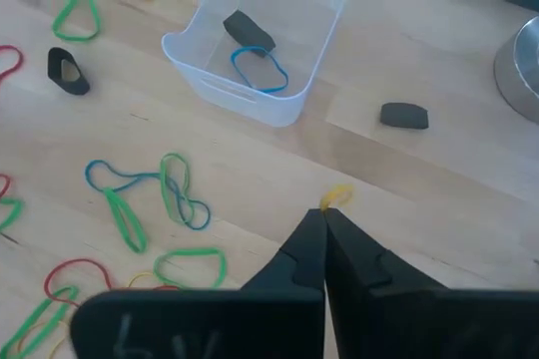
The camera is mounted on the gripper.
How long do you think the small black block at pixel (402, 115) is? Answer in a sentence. Judging from the image, the small black block at pixel (402, 115) is about 4.9cm long.
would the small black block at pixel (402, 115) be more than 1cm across yes
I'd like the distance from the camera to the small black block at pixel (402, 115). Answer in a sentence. The depth of the small black block at pixel (402, 115) is 34.8cm.
